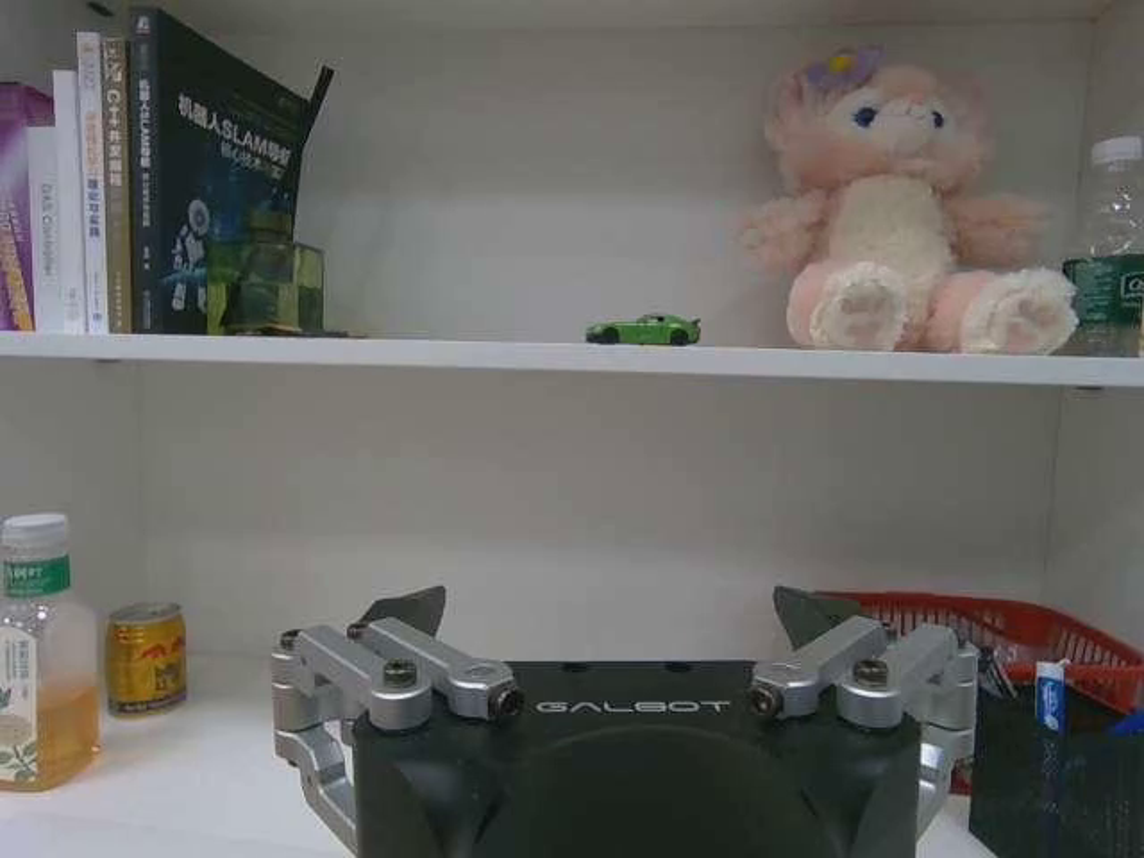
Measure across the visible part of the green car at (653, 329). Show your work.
True size ≈ 8.2 cm
Endpoints: (587, 329), (701, 329)
Size in the image = 701 - 587 = 114 px
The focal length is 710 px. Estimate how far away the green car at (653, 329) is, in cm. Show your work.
Distance from the camera = focal length × true size / size in the image = 710 × 8.2 / 114 = 51.1 cm
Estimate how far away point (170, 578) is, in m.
0.79
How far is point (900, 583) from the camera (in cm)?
71.2
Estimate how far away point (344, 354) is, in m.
0.50
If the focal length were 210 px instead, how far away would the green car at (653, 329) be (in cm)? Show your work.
Distance from the camera = focal length × true size / size in the image = 210 × 8.2 / 114 = 15.1 cm
